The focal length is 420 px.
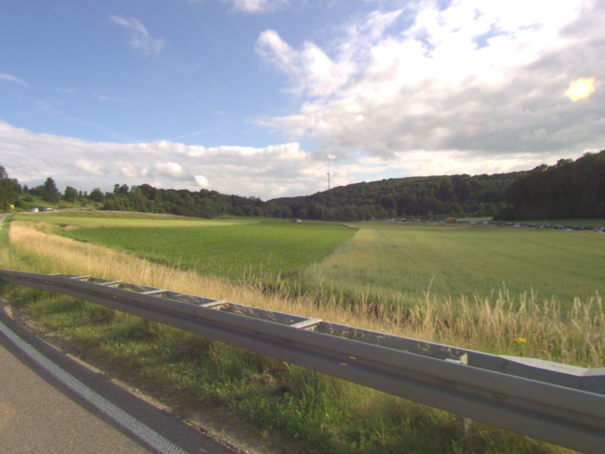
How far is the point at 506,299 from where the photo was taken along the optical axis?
2623cm

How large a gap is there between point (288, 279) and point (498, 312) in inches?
469

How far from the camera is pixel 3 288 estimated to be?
1053 cm

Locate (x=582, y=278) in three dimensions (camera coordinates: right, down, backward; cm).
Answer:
(2576, 464, -4018)

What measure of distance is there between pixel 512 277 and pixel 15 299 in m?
37.8

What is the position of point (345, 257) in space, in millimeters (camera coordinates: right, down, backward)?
(4279, 3003, -42206)

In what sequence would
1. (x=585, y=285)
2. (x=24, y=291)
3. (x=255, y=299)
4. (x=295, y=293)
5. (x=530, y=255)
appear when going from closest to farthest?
(x=24, y=291) < (x=255, y=299) < (x=295, y=293) < (x=585, y=285) < (x=530, y=255)

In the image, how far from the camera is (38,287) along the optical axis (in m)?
7.92

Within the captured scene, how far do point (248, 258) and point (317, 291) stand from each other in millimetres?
21542

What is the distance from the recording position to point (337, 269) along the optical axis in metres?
33.8

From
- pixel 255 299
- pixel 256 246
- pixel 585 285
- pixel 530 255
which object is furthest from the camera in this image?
pixel 530 255

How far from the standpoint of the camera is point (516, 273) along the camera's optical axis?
41718 millimetres

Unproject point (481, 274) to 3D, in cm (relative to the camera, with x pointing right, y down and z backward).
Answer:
(1604, 414, -3878)

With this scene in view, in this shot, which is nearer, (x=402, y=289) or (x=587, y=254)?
(x=402, y=289)

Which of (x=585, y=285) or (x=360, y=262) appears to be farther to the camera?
(x=360, y=262)

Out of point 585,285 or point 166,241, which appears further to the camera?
point 166,241

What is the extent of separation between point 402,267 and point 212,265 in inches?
666

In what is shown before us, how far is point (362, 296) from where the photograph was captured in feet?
72.8

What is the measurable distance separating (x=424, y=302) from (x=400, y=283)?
362 inches

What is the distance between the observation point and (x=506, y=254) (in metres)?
72.1

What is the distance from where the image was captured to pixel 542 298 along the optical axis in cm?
2798

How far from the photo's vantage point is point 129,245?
5498 centimetres

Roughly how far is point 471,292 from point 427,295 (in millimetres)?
4387
